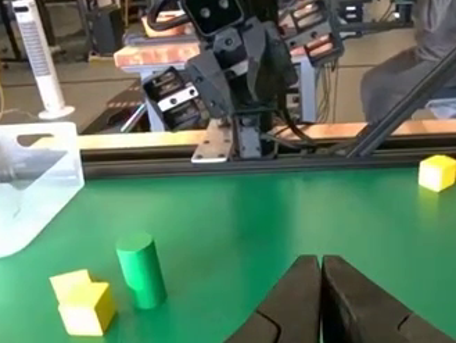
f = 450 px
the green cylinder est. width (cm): 3
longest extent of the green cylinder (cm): 7
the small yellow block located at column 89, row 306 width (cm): 4
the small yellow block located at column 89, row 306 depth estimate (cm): 34
